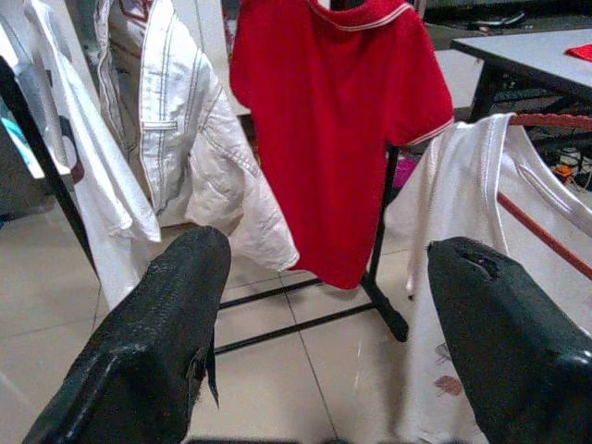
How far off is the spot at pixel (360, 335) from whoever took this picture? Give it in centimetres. 98.7 cm.
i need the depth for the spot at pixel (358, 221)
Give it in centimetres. 78.5 cm.
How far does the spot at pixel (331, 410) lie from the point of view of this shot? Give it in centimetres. 84.6 cm.
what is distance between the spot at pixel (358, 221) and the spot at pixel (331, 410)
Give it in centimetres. 43.6 cm.
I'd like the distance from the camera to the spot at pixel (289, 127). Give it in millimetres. 724 mm.
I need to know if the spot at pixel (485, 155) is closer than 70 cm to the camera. Yes.
